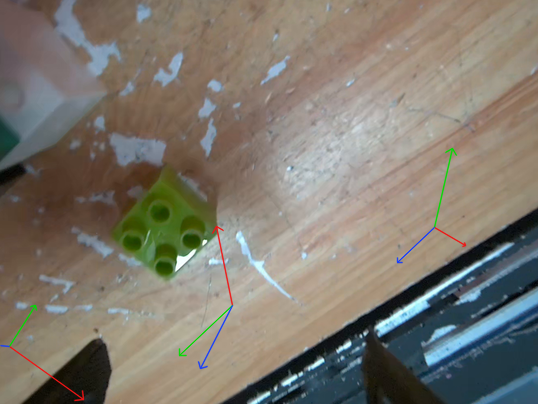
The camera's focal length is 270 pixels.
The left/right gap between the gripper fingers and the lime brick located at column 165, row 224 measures 2.5 cm to the left.
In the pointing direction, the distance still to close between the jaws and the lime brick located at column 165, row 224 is 2.7 cm.
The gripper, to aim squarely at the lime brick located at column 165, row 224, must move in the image up.
